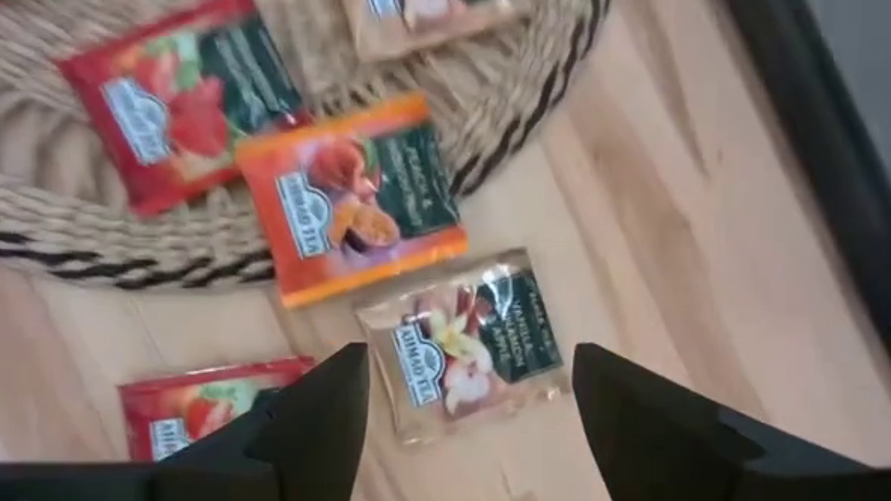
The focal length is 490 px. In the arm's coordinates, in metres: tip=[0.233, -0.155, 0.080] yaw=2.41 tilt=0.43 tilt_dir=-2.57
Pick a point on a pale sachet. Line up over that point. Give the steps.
Pale sachet: pixel (462, 347)
Where the gripper would land: (424, 331)
Offset right in the picture ≈ 0.016 m
Offset up in the picture ≈ -0.007 m
Picture right, in the arm's axes = (cos(yaw), sin(yaw)) = (cos(2.41), sin(2.41)) = (-0.744, 0.668)
Picture up, in the arm's axes = (-sin(yaw), cos(yaw)) = (-0.668, -0.744)
Move = offset right * picture right + offset up * picture up = 0.016 * (-0.744, 0.668) + (-0.007) * (-0.668, -0.744) = (-0.007, 0.016) m
New position = tip + move = (0.233, -0.155) + (-0.007, 0.016) = (0.226, -0.139) m
Distance to move = sqrt((-0.007)^2 + 0.016^2) = 0.017 m
Already lined up (within 0.02 m)? 0.017 < 0.02, so yes
